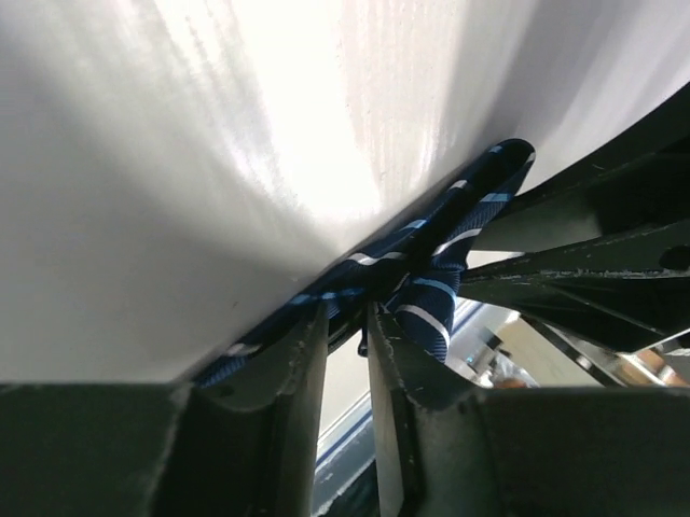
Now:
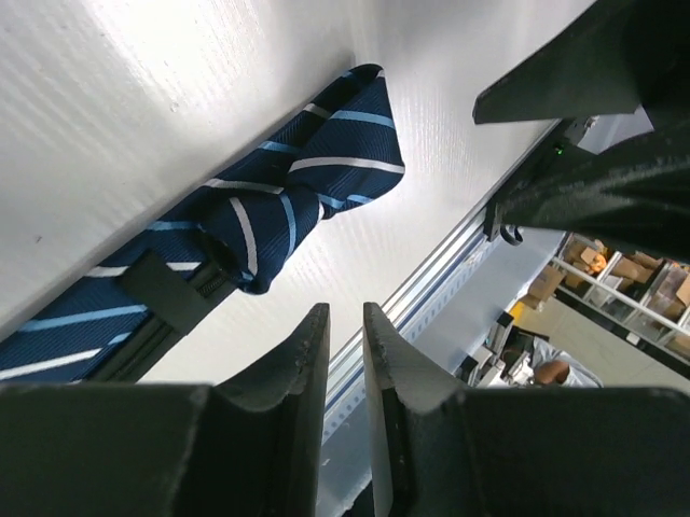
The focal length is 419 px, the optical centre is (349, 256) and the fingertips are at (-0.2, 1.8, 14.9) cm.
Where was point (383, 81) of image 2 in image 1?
[530, 165]
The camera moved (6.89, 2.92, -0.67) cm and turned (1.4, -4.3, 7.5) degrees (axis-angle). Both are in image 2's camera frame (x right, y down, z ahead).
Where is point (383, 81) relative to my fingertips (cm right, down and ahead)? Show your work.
Same point in image 1: (530, 165)
Lens distortion: small
With the camera's turn undone = (530, 165) rotated by (-1.4, 4.3, -7.5) degrees = (554, 147)
Shift in x = 554 - 383 = 171 px
Pixels from centre = 554 - 349 = 205 px
Depth = (focal length · move right - pixels from centre · move ahead) / shift = (419 · 6.89 - 205 · (-0.67)) / 171 = (2886.91 - (-137.35)) / 171 = 3024.26 / 171 = 17.7 cm
Right of the camera = (x - centre x) · depth / focal length = (383 - 349) · 17.7 / 419 = 1.4 cm
Down from the camera = (y - centre y) · depth / focal length = (81 - 256) · 17.7 / 419 = -7.4 cm
Offset = (right, down, depth) - fingertips = (1.4, -7.4, 17.7) - (-0.2, 1.8, 14.9) = (1.6, -9.2, 2.8) cm
Would closing now pinch that exact spot? no
